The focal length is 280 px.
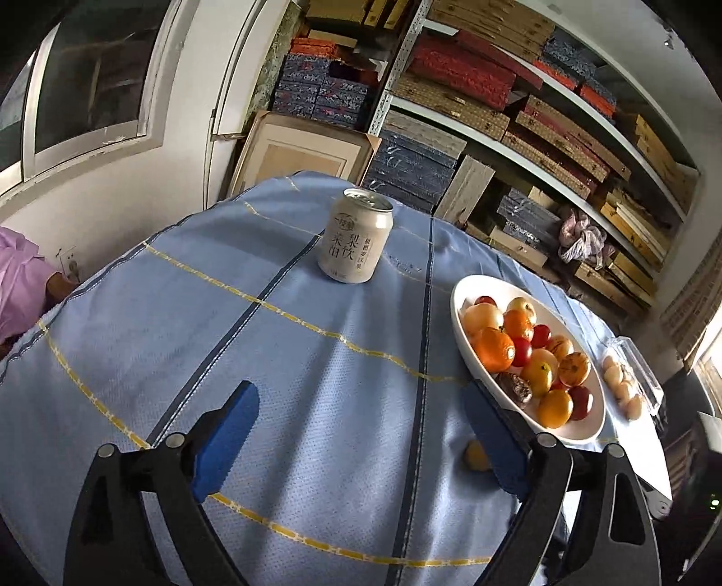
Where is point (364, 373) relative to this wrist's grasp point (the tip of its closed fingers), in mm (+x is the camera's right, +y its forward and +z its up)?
(2, 91, -19)

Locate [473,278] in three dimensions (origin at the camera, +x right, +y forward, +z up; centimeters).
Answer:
(14.3, 33.9, 3.6)

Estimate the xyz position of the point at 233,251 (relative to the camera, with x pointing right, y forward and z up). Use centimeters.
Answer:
(-14.5, 28.5, 6.2)

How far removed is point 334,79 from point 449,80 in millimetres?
600

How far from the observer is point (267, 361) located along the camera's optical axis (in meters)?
0.200

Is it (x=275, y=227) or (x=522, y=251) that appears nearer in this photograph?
(x=275, y=227)

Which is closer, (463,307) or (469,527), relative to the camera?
(469,527)

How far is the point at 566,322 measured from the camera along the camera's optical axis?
0.469 metres

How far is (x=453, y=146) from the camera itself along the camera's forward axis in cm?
110.5

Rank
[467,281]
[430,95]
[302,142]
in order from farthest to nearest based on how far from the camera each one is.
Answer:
[302,142] → [430,95] → [467,281]

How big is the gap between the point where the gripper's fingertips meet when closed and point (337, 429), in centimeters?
6.9

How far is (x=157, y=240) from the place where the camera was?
0.253 meters

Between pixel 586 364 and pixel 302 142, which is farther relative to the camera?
pixel 302 142

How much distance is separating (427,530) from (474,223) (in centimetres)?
145.5

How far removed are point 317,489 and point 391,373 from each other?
11.7 centimetres

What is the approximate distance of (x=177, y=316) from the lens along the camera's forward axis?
197 mm

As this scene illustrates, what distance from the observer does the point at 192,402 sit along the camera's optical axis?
152 millimetres

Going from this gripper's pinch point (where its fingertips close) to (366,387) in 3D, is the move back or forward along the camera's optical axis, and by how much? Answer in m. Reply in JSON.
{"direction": "forward", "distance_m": 0.080}

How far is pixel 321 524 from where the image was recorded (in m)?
0.122

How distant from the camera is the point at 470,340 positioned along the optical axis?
10.17 inches

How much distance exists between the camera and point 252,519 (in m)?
0.112

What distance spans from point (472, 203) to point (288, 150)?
0.946 metres

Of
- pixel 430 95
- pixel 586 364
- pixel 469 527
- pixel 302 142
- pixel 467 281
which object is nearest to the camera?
pixel 469 527

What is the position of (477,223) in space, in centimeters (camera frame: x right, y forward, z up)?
(60.8, 134.2, 44.1)

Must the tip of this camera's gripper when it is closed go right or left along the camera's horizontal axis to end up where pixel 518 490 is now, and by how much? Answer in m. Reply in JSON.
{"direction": "right", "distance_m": 0.048}

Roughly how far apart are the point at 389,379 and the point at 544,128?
136.0 cm

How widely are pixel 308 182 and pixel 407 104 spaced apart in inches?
35.48
